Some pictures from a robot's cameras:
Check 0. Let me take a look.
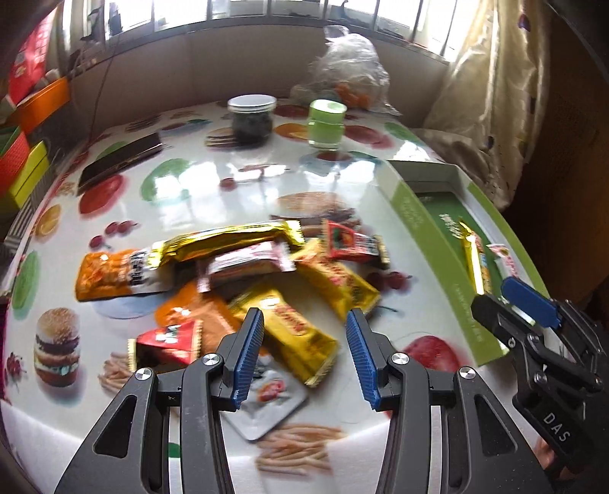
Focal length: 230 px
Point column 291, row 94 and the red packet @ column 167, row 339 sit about 50.4 cm from each other.
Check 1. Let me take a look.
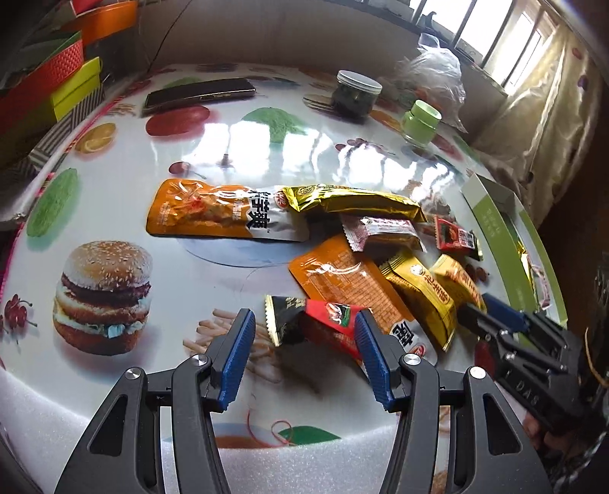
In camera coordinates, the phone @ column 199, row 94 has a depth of 24.1 cm.
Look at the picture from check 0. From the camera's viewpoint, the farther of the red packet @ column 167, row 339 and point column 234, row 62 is point column 234, row 62.
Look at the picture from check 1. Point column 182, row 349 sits 11.4 cm from the camera.
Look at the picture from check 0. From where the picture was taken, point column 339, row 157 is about 31.2 cm away.
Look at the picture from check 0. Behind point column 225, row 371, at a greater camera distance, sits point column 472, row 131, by 44.1 cm.
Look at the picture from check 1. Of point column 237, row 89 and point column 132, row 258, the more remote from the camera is point column 237, row 89.
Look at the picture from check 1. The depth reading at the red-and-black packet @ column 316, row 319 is 11.7 cm.
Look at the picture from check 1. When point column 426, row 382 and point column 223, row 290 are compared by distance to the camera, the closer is point column 426, row 382.
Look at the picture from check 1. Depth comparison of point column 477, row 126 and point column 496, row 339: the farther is point column 477, row 126.
